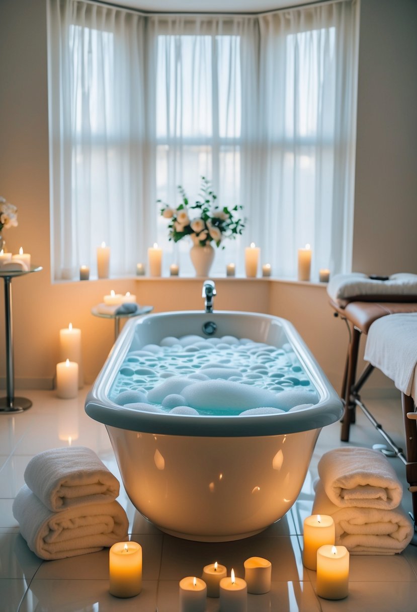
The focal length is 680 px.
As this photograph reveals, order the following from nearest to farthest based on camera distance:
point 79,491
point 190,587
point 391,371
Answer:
point 190,587 → point 79,491 → point 391,371

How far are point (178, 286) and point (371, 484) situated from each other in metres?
2.42

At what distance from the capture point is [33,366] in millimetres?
4168

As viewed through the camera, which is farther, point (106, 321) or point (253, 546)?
point (106, 321)

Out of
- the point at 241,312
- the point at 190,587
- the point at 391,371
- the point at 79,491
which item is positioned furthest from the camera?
the point at 241,312

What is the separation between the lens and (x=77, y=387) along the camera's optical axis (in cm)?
407

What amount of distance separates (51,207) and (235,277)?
1.26 meters

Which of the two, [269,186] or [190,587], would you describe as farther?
[269,186]

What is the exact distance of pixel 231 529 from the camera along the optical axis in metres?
2.10

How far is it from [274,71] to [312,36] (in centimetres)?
31

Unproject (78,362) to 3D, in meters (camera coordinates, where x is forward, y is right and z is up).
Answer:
(4.11, -0.79, -0.34)

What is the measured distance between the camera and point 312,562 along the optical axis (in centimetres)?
211

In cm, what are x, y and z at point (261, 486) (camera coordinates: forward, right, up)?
(204, 16, -54)

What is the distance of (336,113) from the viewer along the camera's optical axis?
4148 mm

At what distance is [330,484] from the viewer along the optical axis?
7.29 feet

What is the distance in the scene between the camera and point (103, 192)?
432 centimetres

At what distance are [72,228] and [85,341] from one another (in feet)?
2.34

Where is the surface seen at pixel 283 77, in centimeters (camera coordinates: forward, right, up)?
(432, 48, 146)

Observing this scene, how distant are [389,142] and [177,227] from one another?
1366 millimetres

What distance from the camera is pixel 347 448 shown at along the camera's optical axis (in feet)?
8.20

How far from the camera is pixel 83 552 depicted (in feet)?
7.18

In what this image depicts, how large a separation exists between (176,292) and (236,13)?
6.00ft

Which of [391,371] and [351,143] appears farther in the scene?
[351,143]
